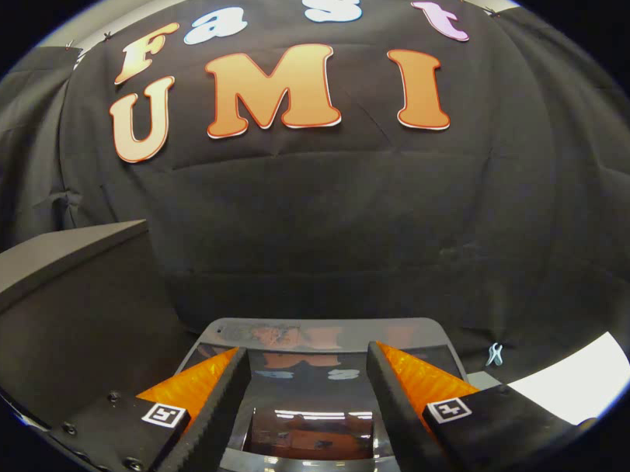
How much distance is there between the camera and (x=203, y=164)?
69.1 centimetres

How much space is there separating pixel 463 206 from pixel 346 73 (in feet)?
1.778

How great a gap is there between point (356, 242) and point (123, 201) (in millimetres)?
888

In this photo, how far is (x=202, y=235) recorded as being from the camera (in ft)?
2.546

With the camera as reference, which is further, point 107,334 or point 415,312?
point 415,312

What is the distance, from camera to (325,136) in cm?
62.8

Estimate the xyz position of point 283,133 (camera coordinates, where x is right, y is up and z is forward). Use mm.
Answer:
(-84, 319, 636)

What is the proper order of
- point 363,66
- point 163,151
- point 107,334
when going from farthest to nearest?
point 163,151 > point 363,66 > point 107,334

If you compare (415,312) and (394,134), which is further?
(415,312)

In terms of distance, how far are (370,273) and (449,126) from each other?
0.554m

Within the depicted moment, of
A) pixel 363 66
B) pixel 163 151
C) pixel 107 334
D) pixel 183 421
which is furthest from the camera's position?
pixel 163 151

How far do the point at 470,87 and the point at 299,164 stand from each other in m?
0.606

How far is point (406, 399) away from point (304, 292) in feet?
2.395

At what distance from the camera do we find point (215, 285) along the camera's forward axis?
32.90 inches

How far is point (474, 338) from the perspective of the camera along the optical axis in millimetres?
801

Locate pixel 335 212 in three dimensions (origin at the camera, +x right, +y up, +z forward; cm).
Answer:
(5.8, 7.5, 69.8)

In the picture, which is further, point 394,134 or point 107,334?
point 394,134

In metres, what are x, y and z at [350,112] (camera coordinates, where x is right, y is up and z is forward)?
(0.096, 0.379, 0.598)

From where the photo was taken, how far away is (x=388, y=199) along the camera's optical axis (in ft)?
2.205

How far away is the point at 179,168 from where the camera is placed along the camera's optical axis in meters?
0.704

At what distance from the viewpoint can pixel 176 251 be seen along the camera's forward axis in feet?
2.672

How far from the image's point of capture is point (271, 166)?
0.671 m
